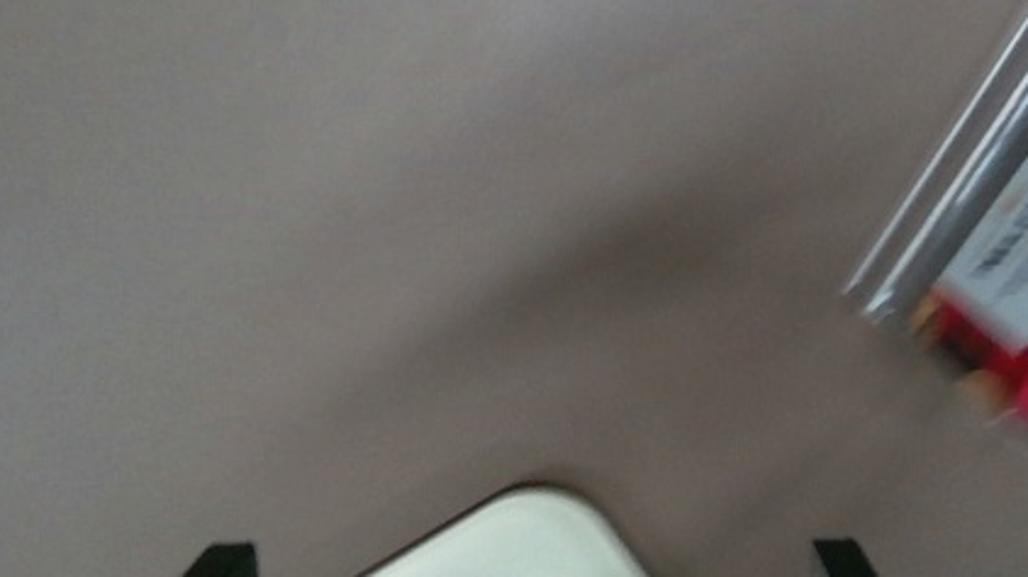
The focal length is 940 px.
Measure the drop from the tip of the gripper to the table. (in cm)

22.7 cm

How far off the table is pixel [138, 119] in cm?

0.0 cm

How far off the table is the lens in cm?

36.6 cm

